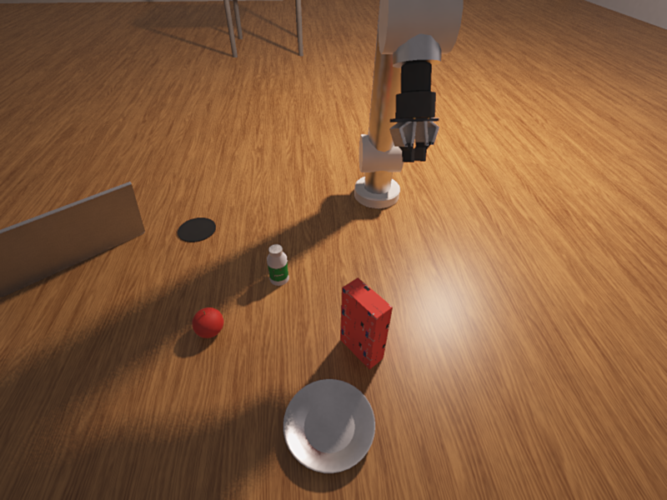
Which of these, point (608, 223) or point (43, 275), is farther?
point (608, 223)

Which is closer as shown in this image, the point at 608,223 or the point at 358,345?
the point at 358,345

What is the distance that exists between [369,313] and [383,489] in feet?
0.91

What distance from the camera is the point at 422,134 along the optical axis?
2.250 feet

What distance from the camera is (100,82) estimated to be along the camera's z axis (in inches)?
74.16

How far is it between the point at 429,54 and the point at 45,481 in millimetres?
927

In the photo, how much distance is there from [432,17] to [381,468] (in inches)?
28.66

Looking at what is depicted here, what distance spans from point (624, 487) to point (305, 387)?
54.5cm

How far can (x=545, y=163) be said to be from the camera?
4.395ft

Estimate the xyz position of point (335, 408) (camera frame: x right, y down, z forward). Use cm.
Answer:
(0.4, 29.1, 69.3)

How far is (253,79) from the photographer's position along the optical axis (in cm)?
192.3

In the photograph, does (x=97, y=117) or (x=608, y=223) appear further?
(x=97, y=117)

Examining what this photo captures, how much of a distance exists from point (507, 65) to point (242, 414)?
225.6 centimetres

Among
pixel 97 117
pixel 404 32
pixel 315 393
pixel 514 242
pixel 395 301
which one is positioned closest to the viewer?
pixel 404 32

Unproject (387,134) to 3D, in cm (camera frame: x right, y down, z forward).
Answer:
(14.2, -30.4, 99.6)

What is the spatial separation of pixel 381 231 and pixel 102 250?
0.75 metres

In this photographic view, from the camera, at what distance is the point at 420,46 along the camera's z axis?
1.994 ft

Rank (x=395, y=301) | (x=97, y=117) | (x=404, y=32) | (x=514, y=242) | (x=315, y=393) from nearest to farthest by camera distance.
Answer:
1. (x=404, y=32)
2. (x=315, y=393)
3. (x=395, y=301)
4. (x=514, y=242)
5. (x=97, y=117)

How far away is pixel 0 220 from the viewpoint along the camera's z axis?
1.09 metres

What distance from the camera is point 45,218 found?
78.4cm

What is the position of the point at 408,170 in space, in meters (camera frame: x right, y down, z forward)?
(0.257, -0.274, 1.301)

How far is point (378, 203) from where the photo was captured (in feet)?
3.69

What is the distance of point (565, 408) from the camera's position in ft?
2.30
